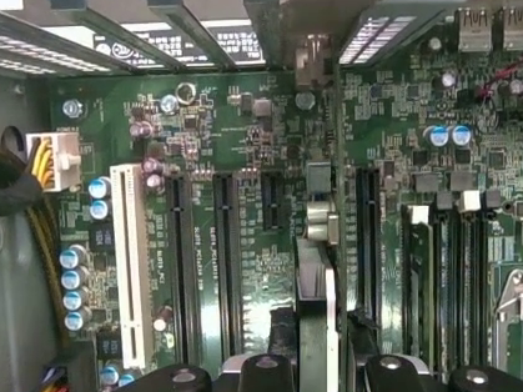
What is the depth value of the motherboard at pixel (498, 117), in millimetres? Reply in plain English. The camera sees the motherboard at pixel (498, 117) at a depth of 202 millimetres.
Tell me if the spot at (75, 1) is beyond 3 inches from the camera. yes
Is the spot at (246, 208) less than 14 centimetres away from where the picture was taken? no
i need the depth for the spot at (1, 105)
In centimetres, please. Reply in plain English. Seen from the camera, the spot at (1, 105) lies at a depth of 19.4 centimetres.
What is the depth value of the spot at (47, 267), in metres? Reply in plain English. The spot at (47, 267) sits 0.220 metres from the camera.
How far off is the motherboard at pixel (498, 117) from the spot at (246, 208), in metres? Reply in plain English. Straight-line distance, the spot at (246, 208) to the motherboard at pixel (498, 117): 0.116 metres.
